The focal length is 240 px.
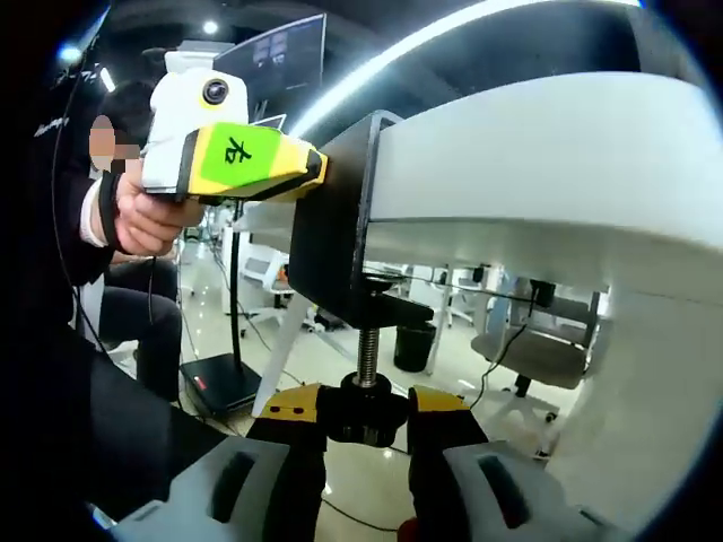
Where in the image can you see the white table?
(531,171)

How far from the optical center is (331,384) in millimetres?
1151

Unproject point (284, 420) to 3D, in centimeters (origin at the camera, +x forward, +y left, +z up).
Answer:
(7.1, 3.2, -5.5)

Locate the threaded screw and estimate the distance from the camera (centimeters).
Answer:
(365, 355), 8.9 centimeters

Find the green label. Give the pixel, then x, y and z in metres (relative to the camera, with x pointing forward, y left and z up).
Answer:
[241, 151], at (0.061, 0.042, 0.038)

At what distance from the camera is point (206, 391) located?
712 millimetres

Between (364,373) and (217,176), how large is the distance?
0.299 ft

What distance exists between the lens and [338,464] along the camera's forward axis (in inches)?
23.85

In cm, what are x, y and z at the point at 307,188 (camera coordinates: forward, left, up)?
(7.9, 2.2, 3.0)

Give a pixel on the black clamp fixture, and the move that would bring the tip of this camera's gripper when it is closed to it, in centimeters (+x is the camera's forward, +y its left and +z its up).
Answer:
[330,251], offset (-5.9, 2.3, 6.1)

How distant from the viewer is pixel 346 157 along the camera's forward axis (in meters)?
0.064

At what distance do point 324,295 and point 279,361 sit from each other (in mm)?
774

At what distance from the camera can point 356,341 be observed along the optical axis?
1.783 m

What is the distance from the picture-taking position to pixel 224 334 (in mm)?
1436

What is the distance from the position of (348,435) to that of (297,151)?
0.351ft

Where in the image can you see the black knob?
(362, 414)

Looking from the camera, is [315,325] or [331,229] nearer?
[331,229]

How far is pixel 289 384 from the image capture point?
1063 millimetres

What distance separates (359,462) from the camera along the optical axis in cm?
63.0

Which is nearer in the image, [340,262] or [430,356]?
[340,262]

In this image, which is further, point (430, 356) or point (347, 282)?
point (430, 356)

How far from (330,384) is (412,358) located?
0.541 metres
